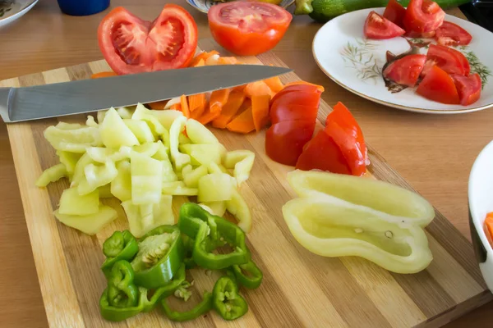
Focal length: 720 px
camera-to-point (61, 61) distance = 64.1cm.
camera-to-yellow bell pepper strip at pixel (357, 234) distance = 45.3cm.
camera-to-red tomato slice at pixel (147, 40) distance = 57.6cm.
